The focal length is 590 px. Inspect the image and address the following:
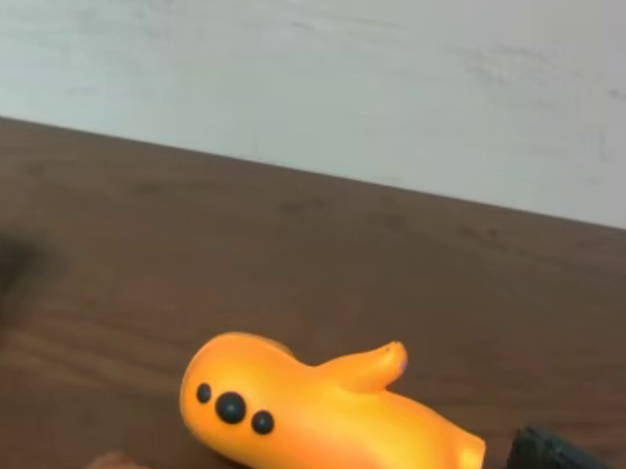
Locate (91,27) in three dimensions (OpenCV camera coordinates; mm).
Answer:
(-216, -202, 551)

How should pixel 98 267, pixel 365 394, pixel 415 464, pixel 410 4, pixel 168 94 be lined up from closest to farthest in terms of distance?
pixel 415 464
pixel 365 394
pixel 98 267
pixel 410 4
pixel 168 94

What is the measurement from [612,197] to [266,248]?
378 millimetres

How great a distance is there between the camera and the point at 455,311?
456mm

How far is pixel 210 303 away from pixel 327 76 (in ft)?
0.921

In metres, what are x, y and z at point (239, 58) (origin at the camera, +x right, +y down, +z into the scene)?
(-0.073, -0.170, 0.567)

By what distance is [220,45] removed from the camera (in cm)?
56.1

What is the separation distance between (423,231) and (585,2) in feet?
0.782

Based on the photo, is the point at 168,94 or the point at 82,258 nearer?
the point at 82,258

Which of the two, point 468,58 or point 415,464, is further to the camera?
point 468,58

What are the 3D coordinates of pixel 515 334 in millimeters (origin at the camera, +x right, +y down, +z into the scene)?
(144, 73, 446)

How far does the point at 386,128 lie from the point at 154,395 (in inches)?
15.04

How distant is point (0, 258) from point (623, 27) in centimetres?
55.3

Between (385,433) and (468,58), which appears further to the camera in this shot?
(468,58)

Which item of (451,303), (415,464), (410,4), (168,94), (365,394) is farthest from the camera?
(168,94)

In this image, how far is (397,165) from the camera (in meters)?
0.623

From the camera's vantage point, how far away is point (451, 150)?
0.615 m

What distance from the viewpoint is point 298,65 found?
1.877 feet

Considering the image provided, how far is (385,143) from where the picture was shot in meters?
0.612

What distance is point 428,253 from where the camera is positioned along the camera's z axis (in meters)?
0.526

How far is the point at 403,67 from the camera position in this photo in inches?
22.56

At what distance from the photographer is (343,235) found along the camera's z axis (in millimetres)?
521

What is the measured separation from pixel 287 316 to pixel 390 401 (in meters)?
0.157
